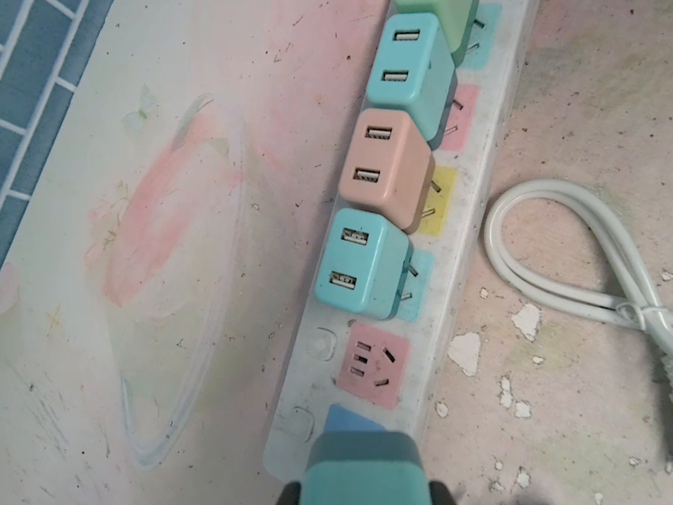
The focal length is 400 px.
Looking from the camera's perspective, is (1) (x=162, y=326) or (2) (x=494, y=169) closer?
(2) (x=494, y=169)

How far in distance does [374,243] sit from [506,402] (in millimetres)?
109

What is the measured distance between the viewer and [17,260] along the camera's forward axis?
1.455 ft

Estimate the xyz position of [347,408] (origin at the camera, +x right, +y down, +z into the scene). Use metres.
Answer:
(0.006, 0.077, 0.209)

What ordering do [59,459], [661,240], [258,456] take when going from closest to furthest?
[661,240] < [258,456] < [59,459]

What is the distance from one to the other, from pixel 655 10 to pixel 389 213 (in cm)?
17.5

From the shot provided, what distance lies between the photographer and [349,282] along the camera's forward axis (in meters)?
0.174

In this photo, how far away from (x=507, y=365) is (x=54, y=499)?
387mm

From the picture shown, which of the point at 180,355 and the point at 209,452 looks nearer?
the point at 209,452

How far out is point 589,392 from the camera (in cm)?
18.4

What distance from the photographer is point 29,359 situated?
1.324 feet

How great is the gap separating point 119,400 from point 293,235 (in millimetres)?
196

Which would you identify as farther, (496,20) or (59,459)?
(59,459)

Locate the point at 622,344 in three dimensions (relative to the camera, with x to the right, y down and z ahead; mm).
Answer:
(136, 41, 181)

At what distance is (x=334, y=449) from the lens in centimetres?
8.7

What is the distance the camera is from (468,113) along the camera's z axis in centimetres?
20.7

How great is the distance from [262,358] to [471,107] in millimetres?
196

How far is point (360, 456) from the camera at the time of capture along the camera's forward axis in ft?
0.274

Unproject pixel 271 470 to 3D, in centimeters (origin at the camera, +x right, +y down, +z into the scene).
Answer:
(-3.5, 11.3, 22.3)

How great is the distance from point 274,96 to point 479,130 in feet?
0.571

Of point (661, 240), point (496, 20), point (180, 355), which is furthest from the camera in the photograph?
point (180, 355)

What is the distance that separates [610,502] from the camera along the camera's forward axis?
0.172 meters

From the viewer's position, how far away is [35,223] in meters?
0.441
